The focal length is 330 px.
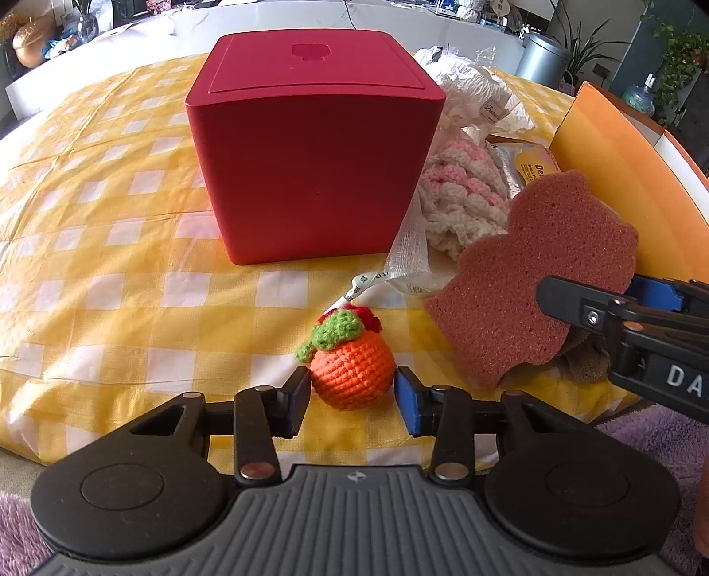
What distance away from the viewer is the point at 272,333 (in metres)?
0.188

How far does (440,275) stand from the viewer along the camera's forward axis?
8.42 inches

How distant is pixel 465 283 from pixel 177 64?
1.750 ft

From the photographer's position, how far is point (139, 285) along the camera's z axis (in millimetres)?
186

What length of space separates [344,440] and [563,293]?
0.132 meters

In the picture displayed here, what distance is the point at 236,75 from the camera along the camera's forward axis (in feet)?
0.396

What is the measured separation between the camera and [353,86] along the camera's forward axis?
0.122m

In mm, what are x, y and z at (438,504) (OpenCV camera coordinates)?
(16, 40, 54)

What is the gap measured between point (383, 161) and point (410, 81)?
0.144ft

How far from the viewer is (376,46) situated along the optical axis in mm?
155

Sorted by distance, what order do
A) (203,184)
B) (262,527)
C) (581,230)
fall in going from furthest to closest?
(203,184) > (581,230) > (262,527)

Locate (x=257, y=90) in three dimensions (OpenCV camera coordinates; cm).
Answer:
(-4.1, -8.7, 11.5)

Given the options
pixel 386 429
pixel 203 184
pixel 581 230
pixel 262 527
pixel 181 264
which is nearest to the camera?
pixel 262 527

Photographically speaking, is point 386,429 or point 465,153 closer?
point 386,429

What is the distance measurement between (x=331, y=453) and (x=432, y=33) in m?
1.853

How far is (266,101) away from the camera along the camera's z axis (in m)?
0.114

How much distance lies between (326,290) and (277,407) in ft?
0.371

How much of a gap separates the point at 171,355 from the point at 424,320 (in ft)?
0.511

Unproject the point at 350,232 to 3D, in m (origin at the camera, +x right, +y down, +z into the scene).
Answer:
(-0.003, -0.040, 0.197)

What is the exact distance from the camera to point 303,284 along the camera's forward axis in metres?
0.205

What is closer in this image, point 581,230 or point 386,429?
point 581,230

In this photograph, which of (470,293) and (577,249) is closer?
(577,249)

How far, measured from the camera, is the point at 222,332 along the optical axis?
183 millimetres
